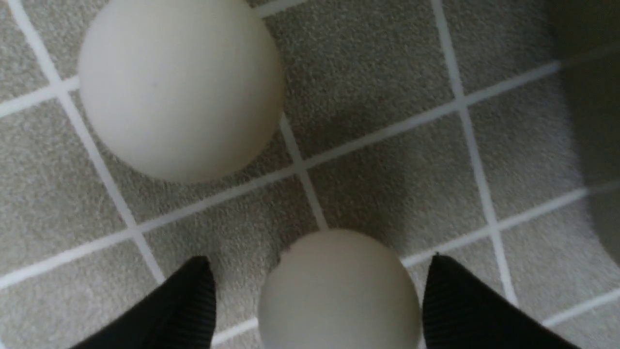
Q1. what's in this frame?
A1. Two off-white, rounded objects on a grey surface with pale grid lines, with black gripper fingertips at the bottom edge.

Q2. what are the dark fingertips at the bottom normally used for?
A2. gripping and holding objects

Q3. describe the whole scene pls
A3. A close view of a grey surface crossed by pale lines in a grid, with two off-white rounded objects on view, one at the upper left and one at the bottom. Two black gripper fingertips sit on either side of the lower one. A plain grey-brown shape fills part of the right edge, and the image is a bit blurry.

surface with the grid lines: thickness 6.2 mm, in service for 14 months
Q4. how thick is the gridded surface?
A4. The gridded surface is 6.2 mm thick.

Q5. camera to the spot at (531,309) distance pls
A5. 14.1 cm

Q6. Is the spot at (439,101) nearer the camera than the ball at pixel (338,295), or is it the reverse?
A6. the ball at pixel (338,295)

